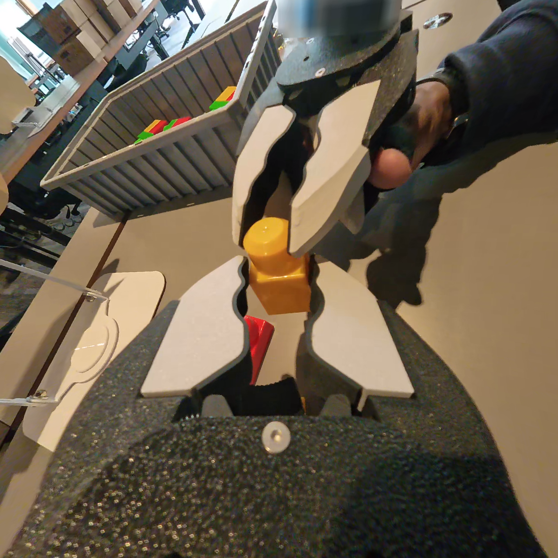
From the lens, the surface at (15,528) is about 24.3 centimetres away.
Looking through the camera, the surface at (36,248) is about 202.1 centimetres away.
With the surface at (321,178) set to zero depth, the surface at (49,138) sits at 131.0 centimetres.
Seen from the camera, the surface at (336,98) lies at a depth of 12.1 centimetres.
The segment joining the surface at (49,138) and the surface at (321,178) has a length of 208.2 centimetres.
From where the picture was taken, the surface at (82,112) is about 151.4 centimetres away.
